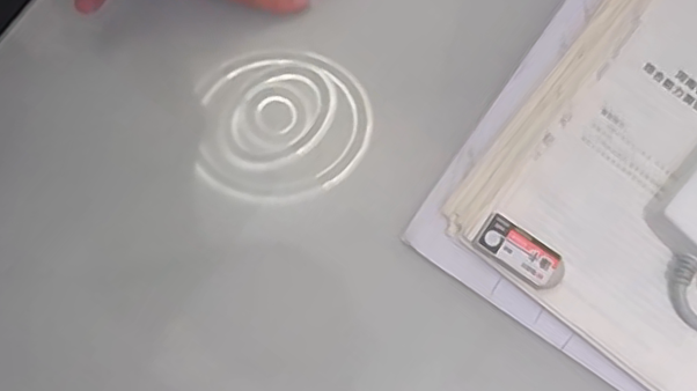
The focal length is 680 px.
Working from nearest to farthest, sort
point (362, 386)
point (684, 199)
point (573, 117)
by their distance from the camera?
point (684, 199)
point (573, 117)
point (362, 386)

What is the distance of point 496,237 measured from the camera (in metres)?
0.42

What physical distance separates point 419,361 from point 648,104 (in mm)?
557

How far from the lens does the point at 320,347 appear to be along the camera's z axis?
95.5 centimetres

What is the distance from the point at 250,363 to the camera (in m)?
0.95

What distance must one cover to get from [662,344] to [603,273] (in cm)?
5.6

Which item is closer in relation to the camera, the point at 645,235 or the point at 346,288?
the point at 645,235

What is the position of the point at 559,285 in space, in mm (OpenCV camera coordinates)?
(137, 58, 431)

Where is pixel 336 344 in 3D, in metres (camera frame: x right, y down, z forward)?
(-0.016, 0.211, 0.956)

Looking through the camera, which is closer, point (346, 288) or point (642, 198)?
point (642, 198)

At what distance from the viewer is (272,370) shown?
3.091 feet

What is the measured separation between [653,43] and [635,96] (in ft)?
0.13

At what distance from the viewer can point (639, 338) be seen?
0.42 m

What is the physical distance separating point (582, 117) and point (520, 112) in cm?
4.2

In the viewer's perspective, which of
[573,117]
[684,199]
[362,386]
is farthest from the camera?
[362,386]

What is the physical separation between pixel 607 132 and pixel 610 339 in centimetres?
13.8

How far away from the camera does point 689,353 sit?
1.365 feet

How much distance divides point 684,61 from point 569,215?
0.451ft

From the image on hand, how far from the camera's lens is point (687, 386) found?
0.41 meters

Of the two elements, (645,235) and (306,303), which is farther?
(306,303)

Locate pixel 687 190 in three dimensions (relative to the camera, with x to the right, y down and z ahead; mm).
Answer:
(212, -3, 414)

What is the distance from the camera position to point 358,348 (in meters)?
0.95

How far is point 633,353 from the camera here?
16.39 inches
